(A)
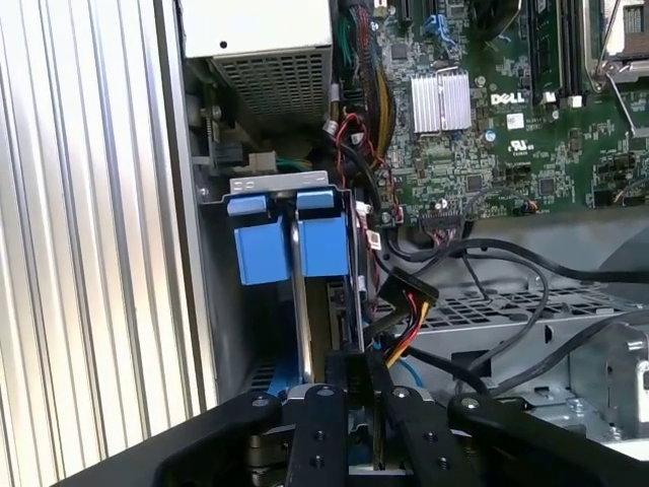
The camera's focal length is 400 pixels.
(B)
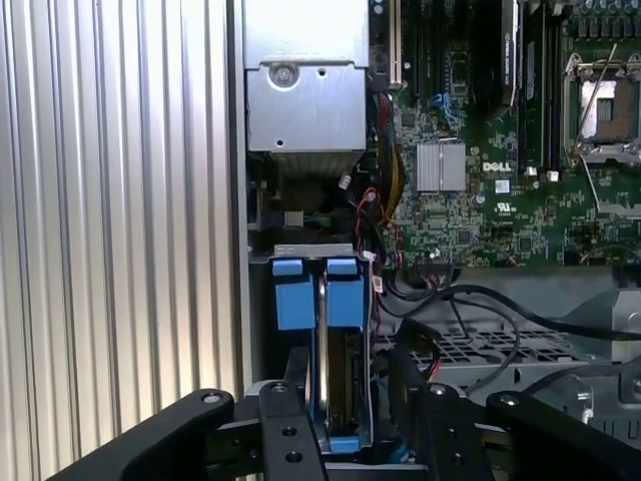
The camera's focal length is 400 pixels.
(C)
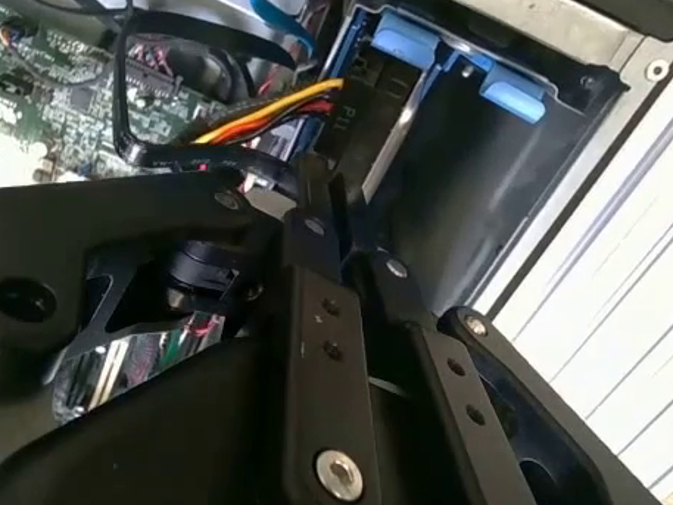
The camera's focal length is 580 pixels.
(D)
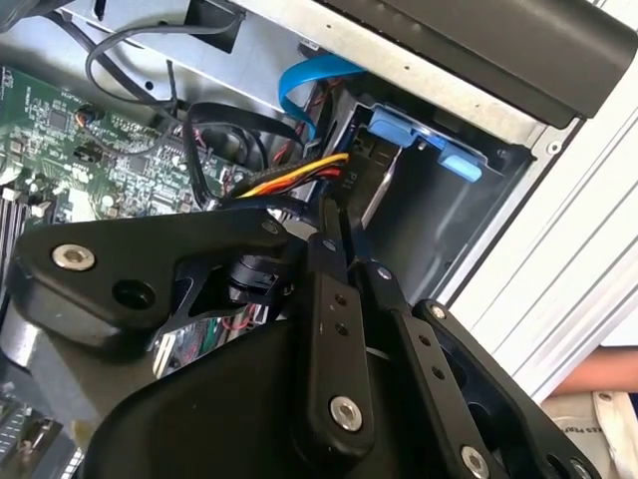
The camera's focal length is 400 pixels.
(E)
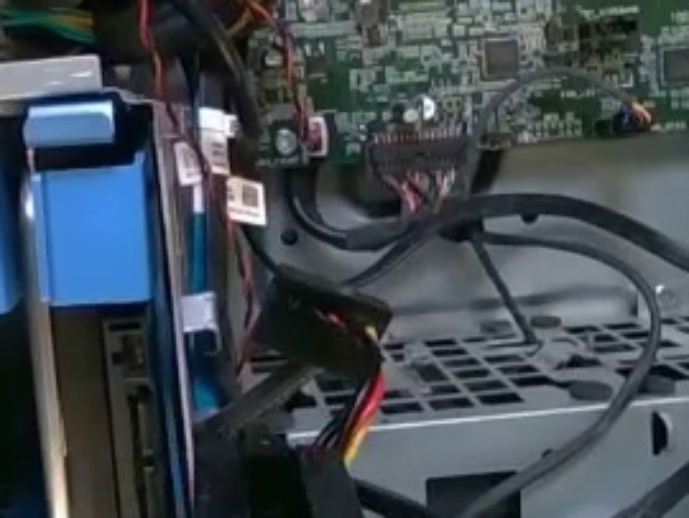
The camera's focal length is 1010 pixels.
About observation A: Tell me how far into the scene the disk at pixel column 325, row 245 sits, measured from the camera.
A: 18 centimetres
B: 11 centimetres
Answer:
A: 18 centimetres
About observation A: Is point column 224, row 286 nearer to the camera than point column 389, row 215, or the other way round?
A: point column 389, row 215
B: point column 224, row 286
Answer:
B: point column 224, row 286
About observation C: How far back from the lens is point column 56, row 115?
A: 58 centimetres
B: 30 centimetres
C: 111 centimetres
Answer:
B: 30 centimetres
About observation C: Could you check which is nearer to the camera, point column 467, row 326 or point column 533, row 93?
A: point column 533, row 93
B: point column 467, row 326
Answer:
B: point column 467, row 326
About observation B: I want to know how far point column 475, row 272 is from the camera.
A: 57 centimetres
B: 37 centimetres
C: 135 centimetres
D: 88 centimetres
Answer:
B: 37 centimetres
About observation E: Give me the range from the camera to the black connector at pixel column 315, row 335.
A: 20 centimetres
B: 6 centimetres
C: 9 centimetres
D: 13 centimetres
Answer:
A: 20 centimetres
